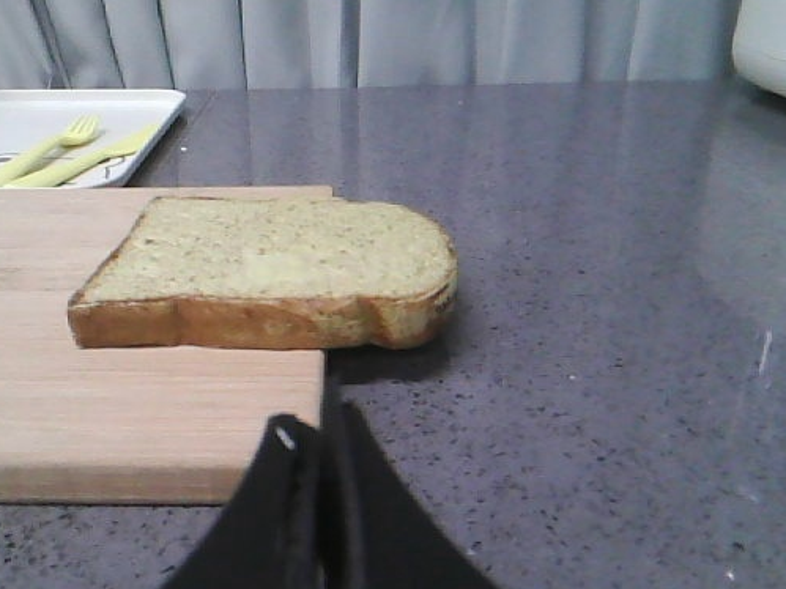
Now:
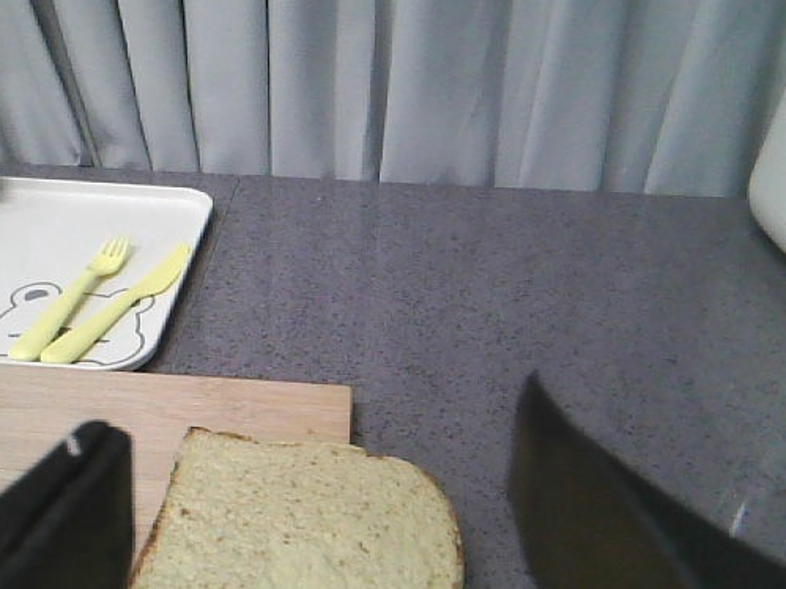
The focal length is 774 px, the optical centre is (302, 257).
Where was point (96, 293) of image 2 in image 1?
[63, 157]
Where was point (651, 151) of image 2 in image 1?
[630, 34]
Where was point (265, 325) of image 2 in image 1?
[241, 170]
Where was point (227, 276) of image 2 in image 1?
[202, 145]
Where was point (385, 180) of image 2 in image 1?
[363, 85]
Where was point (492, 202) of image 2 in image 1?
[473, 93]
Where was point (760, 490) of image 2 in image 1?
[777, 240]
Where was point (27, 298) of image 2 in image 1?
out of view
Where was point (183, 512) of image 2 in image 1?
[148, 241]
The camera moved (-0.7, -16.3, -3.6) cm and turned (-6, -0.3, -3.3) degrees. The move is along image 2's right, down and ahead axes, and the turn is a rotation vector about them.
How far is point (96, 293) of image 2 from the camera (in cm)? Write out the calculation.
Same point in image 1: (63, 157)
Lens distortion: small
Corrected for the turn = (63, 157) rotated by (6, 0.3, 3.3) degrees = (71, 60)
Disparity in y = 60 - 293 = -233 px
Pixels from centre = 60 - 257 = -197 px
Depth = (focal length × move down - pixels from centre × move ahead) / disparity = (774 × (-16.3) - (-197) × (-3.6)) / (-233) = (-12616.2 - 709.2) / (-233) = -13325.4 / (-233) = 57.2 cm
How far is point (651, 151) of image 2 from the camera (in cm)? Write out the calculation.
Same point in image 1: (630, 34)
Lens distortion: small
Corrected for the turn = (630, 34) rotated by (6, 0.3, 3.3) degrees = (662, -37)
Disparity in y = -37 - 151 = -188 px
Pixels from centre = -37 - 257 = -294 px
Depth = (focal length × move down - pixels from centre × move ahead) / disparity = (774 × (-16.3) - (-294) × (-3.6)) / (-188) = (-12616.2 - 1058.4) / (-188) = -13674.6 / (-188) = 72.7 cm
